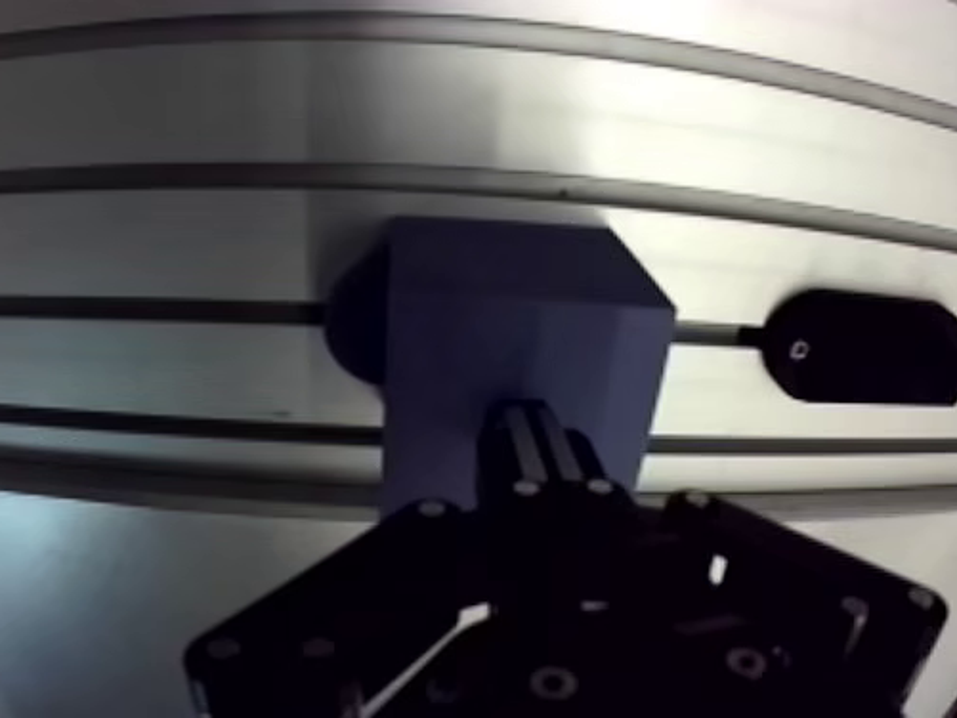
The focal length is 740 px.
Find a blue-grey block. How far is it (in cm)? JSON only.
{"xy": [530, 316], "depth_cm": 18.1}
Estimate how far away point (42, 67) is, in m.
0.214
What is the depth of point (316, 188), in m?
0.236
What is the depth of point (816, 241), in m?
0.239
